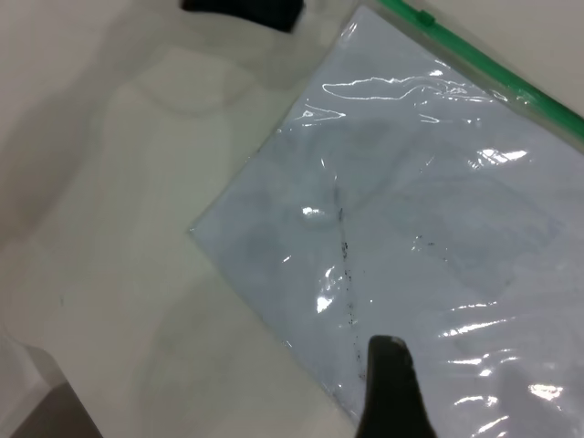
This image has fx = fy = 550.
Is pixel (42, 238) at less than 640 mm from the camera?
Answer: Yes.
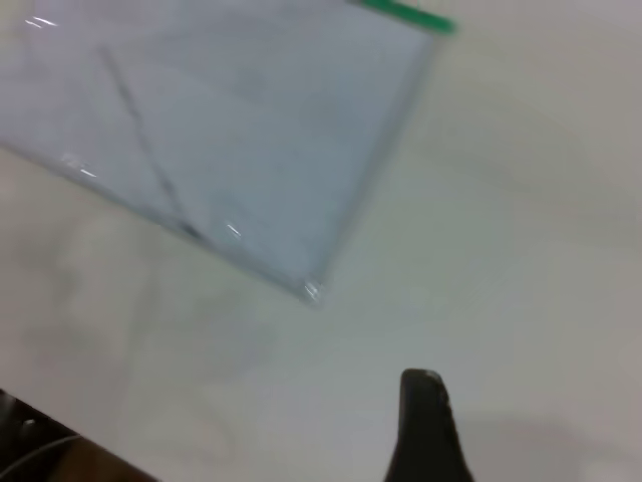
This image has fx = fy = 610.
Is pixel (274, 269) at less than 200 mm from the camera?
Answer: No.
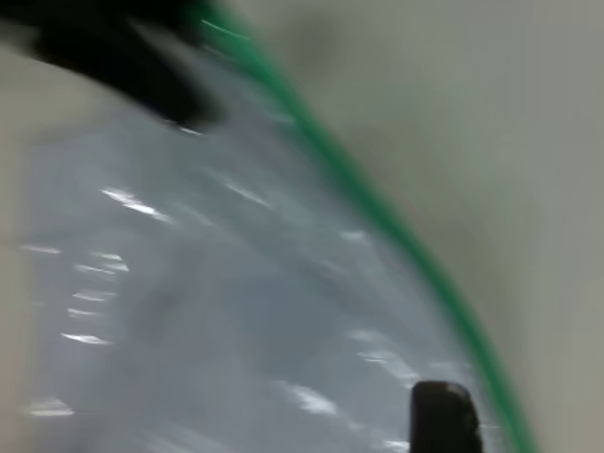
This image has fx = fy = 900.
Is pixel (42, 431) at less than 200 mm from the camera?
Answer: No.
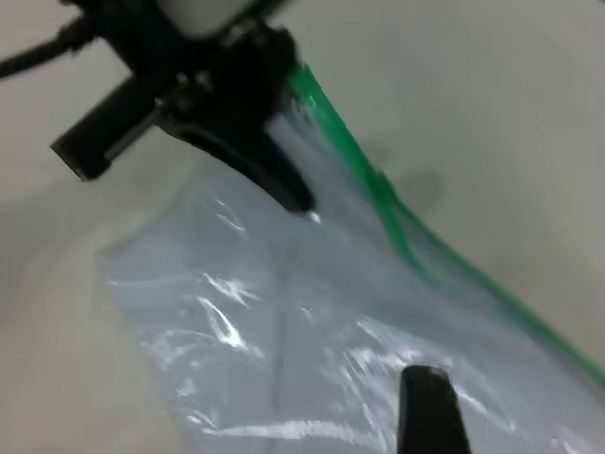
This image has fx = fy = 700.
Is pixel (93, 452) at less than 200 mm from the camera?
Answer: No.
